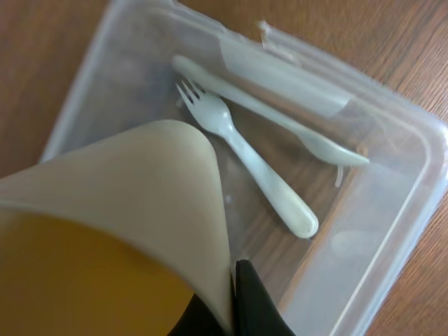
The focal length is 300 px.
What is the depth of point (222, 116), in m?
0.237
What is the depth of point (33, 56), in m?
0.270
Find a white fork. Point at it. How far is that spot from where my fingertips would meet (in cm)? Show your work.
Where the fingertips would meet: pixel (230, 275), depth: about 9.5 cm
White fork: pixel (209, 110), depth: about 23.7 cm
Forward = object depth - fingertip depth = 23.7 - 9.5 = 14.2 cm
Right of the fingertips: about -1.8 cm
Down from the fingertips: about -7.9 cm
Distance = sqrt(forward^2 + right^2 + down^2) = sqrt(14.2^2 + (-1.8)^2 + (-7.9)^2) = 16.3 cm
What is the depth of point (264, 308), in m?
0.064
